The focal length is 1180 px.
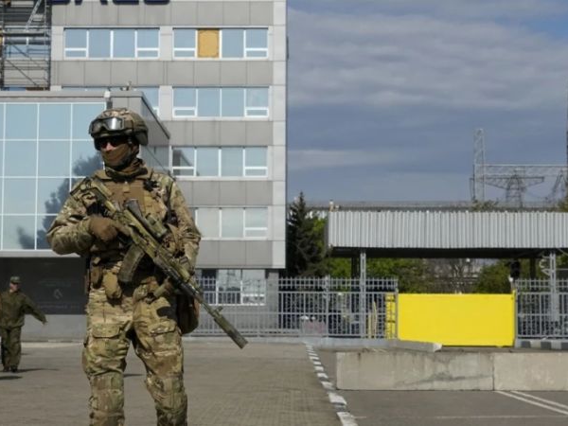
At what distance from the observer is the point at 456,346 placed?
40669 mm

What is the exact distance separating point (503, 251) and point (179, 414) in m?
43.2

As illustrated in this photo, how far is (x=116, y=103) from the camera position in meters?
41.1

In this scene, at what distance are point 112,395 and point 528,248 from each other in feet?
131

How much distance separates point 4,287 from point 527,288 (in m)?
19.3

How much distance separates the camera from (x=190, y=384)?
1791cm

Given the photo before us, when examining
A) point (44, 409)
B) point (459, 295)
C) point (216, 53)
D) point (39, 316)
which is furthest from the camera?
point (216, 53)

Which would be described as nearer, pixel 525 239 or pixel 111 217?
pixel 111 217

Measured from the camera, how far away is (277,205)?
5319 centimetres

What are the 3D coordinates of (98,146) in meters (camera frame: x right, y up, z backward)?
(-1.10, 0.40, -6.96)

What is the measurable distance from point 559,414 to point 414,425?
226 cm

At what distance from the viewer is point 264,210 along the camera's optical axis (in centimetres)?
5331

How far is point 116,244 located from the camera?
22.1 ft

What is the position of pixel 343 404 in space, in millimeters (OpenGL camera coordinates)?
(708, -2293, -14080)

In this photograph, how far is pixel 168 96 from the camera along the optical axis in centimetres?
5353

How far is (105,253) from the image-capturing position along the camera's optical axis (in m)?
6.82

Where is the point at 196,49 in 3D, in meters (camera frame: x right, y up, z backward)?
(-4.00, 7.46, -53.71)

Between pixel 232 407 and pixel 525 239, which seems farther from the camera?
pixel 525 239

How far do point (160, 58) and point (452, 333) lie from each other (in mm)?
20819

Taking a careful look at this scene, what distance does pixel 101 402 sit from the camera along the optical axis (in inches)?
257

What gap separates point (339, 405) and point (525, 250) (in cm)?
3459

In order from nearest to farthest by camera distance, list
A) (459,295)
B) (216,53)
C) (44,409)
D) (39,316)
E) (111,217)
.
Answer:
(111,217) < (44,409) < (39,316) < (459,295) < (216,53)

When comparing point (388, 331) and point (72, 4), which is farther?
point (72, 4)
